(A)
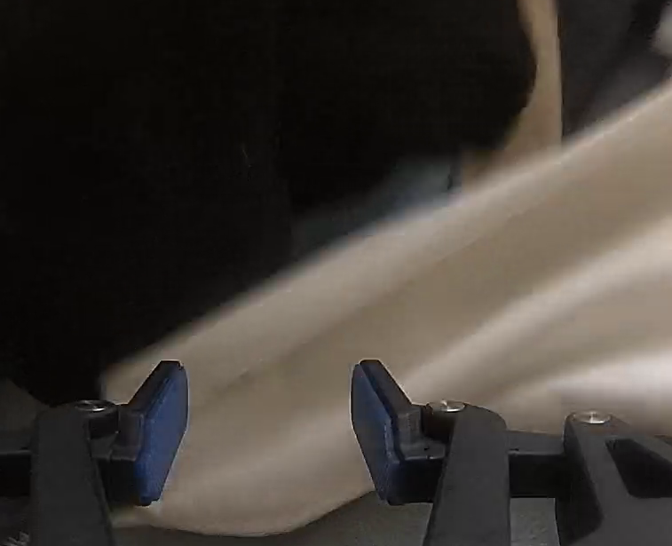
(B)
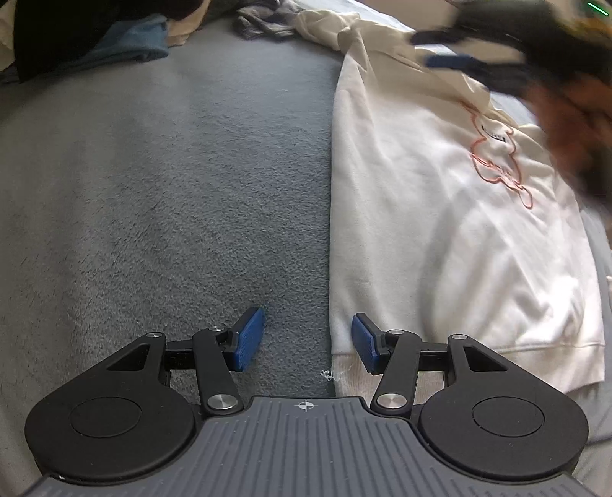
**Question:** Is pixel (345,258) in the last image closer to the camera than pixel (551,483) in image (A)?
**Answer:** no

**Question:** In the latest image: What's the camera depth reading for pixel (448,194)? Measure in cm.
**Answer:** 23.4

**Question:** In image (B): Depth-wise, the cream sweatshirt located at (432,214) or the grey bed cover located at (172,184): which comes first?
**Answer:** grey bed cover

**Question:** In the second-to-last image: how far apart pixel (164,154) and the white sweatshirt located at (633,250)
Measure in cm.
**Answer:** 17.7

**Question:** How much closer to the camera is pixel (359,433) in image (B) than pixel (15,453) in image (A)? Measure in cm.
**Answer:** 3.2

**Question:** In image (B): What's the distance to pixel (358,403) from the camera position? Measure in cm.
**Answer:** 6.3

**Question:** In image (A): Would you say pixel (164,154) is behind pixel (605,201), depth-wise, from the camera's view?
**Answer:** yes

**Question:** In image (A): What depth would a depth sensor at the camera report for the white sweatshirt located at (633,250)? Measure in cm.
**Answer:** 20.5

